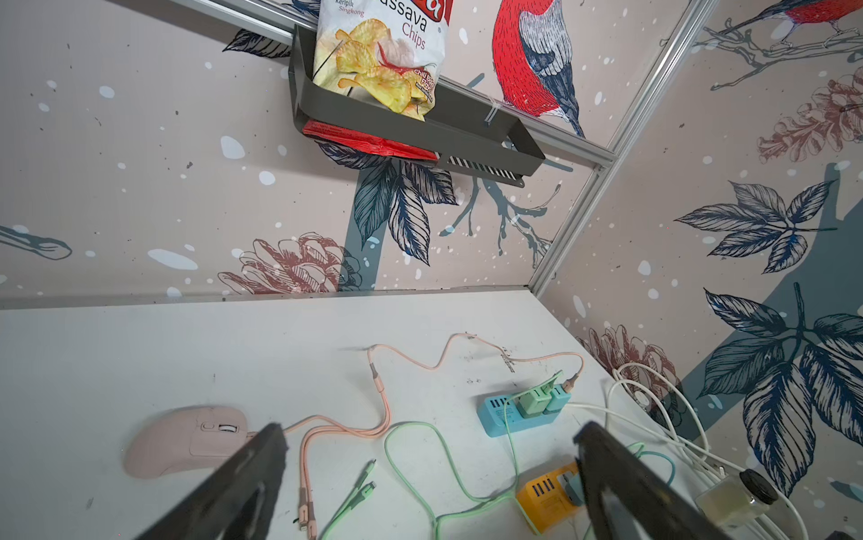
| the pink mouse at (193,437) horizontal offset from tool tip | 0.255 metres left. |
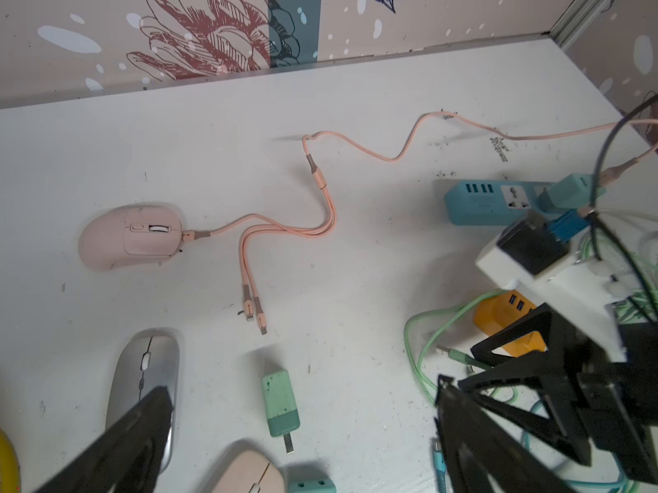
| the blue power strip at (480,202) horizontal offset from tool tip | 0.231 metres right. |
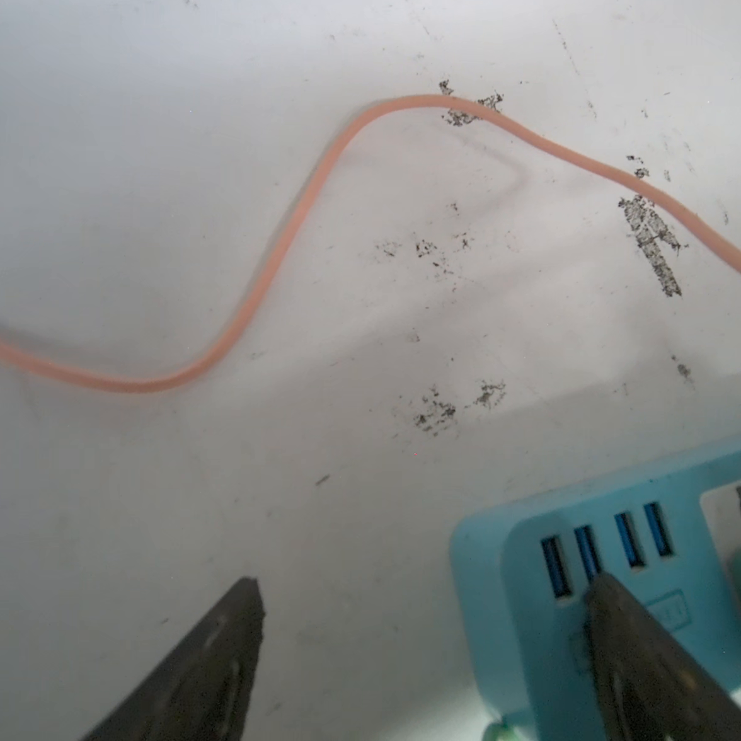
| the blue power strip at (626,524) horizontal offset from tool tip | 0.053 metres right. |
